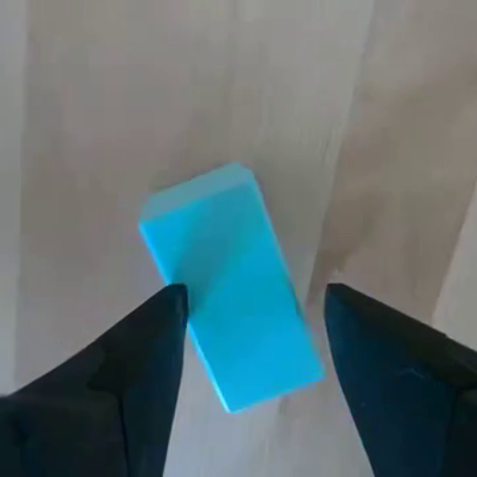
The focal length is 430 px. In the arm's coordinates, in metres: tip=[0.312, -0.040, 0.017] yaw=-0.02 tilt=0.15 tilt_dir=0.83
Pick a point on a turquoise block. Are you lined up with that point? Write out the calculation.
Turquoise block: pixel (206, 225)
Going straight down, the gripper lands at: (251, 312)
Gap right in the picture: about -0.011 m
Gap up in the picture: about 0.022 m
Picture right, in the arm's axes = (cos(yaw), sin(yaw)) = (cos(-0.02), sin(-0.02)) = (1.000, -0.020)
Picture up, in the arm's axes = (-sin(yaw), cos(yaw)) = (0.020, 1.000)
Move = gap right * picture right + gap up * picture up = -0.011 * (1.000, -0.020) + 0.022 * (0.020, 1.000) = (-0.011, 0.022) m
Target = tip + move = (0.312, -0.040) + (-0.011, 0.022) = (0.301, -0.018) m
Distance to move = sqrt((-0.011)^2 + 0.022^2) = 0.025 m
Lined up (within 0.02 m)? 0.025 >= 0.02, so no
